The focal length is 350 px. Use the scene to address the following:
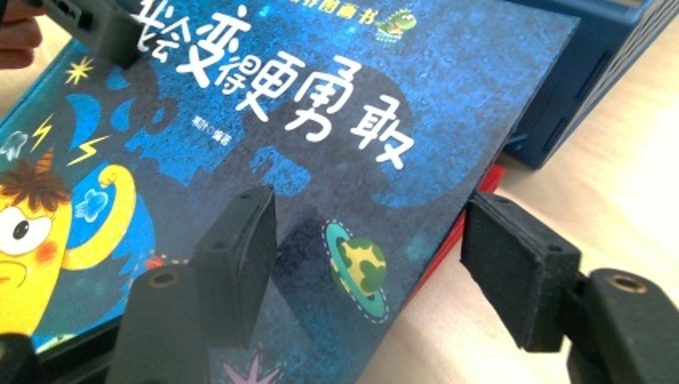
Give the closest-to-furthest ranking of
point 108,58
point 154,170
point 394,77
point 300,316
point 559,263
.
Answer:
point 559,263 → point 300,316 → point 394,77 → point 154,170 → point 108,58

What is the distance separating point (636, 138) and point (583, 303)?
0.637ft

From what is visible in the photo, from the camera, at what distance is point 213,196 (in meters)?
0.117

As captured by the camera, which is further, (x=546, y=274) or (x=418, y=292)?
(x=418, y=292)

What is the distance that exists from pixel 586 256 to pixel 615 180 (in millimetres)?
53

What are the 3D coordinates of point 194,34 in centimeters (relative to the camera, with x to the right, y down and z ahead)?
(-7.0, -7.6, 16.7)

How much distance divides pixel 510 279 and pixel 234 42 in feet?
0.479

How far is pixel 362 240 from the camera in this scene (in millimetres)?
93

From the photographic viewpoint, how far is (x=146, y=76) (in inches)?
6.51

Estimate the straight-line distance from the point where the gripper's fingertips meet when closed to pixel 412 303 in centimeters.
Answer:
7.2

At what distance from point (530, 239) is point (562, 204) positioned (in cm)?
13.6

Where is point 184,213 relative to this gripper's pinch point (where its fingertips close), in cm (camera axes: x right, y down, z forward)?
(-6.1, 0.1, 0.6)

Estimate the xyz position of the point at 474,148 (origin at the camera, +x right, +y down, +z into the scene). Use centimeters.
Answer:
(3.7, -1.2, 9.5)

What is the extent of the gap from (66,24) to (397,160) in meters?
0.166

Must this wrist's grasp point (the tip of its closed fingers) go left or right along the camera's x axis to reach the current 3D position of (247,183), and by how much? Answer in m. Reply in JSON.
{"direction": "left", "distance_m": 0.039}

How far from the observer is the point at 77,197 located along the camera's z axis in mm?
145

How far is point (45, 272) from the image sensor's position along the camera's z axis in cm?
13.1

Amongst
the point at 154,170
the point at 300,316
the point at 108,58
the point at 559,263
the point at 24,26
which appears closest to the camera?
the point at 559,263

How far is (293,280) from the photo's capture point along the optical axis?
94 mm

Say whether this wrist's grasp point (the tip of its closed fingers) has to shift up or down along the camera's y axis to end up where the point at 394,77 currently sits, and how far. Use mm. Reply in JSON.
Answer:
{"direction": "up", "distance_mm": 44}

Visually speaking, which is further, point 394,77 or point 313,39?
point 313,39

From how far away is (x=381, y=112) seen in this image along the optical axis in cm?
10.9

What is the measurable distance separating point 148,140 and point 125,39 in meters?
0.054

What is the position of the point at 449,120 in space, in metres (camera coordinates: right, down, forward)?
(0.032, -0.020, 0.099)

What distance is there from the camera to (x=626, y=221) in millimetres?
174

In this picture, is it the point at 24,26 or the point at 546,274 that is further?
the point at 24,26

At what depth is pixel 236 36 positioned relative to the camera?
159mm
